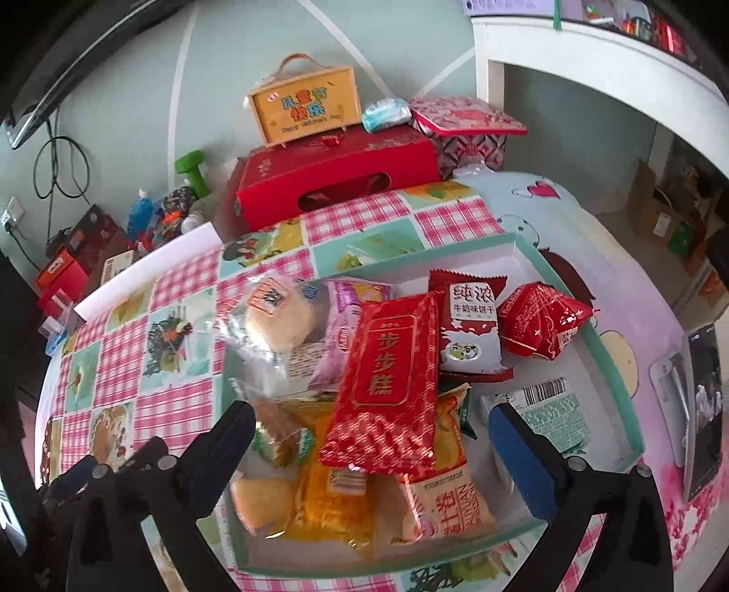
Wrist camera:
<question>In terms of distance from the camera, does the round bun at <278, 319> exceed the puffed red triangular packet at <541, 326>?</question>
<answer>Yes</answer>
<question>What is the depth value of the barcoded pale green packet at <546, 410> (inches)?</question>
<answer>5.7</answer>
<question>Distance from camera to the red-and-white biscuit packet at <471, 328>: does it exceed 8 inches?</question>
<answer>No</answer>
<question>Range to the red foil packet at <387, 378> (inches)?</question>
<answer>5.7</answer>
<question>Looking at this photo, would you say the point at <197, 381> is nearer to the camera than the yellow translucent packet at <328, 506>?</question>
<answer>No</answer>
